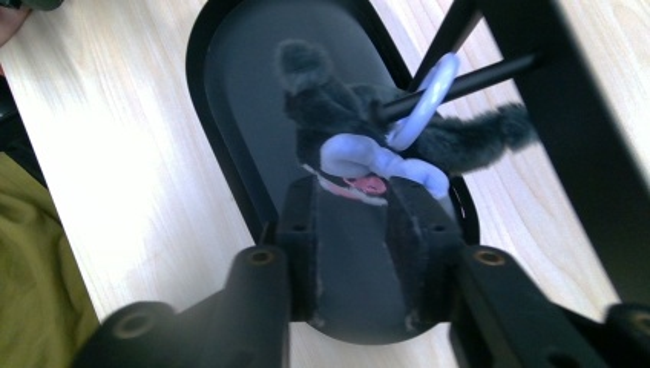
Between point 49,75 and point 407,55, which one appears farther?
point 49,75

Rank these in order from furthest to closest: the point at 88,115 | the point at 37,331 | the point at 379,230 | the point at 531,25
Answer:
the point at 37,331 > the point at 88,115 > the point at 379,230 > the point at 531,25

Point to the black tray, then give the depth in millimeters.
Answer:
[230, 115], 277 millimeters

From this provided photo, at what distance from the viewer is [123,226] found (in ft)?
0.935

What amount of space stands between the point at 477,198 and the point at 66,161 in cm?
34.9

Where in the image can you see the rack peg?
[468,82]

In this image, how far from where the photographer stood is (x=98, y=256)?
0.941 ft

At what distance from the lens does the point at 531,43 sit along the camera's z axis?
0.271 feet

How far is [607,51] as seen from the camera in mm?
256

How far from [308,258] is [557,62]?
7.2 centimetres

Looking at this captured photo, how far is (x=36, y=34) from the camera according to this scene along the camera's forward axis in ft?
0.965

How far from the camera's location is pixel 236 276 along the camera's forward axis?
0.206ft

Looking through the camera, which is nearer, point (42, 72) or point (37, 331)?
point (42, 72)

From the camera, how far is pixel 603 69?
0.840 feet

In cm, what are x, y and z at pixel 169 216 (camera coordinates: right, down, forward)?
(-13.1, 2.8, 28.1)

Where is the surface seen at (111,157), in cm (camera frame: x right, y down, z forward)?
(-18.5, -2.3, 28.7)

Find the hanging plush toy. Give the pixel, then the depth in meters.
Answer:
[361,154], 0.101 meters

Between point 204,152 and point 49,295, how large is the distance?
0.225 m

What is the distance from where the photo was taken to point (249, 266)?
6.6 centimetres

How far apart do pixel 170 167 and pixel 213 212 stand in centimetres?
5.3
